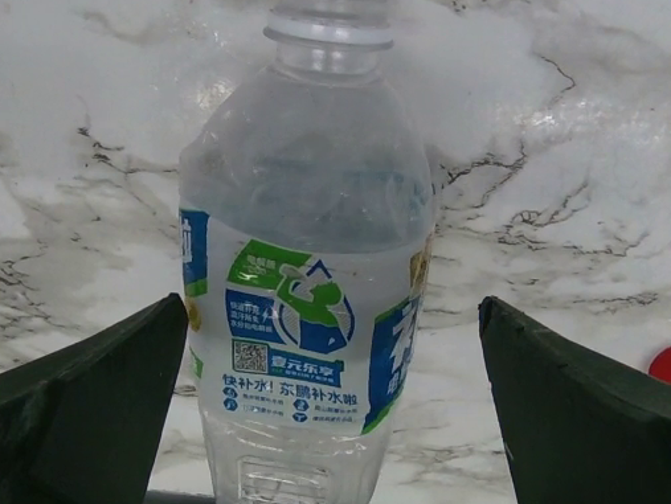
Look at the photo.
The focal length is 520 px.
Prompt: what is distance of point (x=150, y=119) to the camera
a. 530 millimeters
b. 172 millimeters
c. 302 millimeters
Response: b. 172 millimeters

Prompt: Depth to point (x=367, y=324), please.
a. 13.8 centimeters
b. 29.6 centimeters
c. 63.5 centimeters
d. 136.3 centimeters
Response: a. 13.8 centimeters

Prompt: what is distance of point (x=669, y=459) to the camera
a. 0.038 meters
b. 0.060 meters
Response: b. 0.060 meters

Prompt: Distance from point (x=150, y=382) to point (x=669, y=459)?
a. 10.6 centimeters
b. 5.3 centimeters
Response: a. 10.6 centimeters

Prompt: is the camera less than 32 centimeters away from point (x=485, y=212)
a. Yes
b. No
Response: a. Yes

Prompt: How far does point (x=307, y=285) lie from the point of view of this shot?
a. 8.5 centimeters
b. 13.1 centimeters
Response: b. 13.1 centimeters

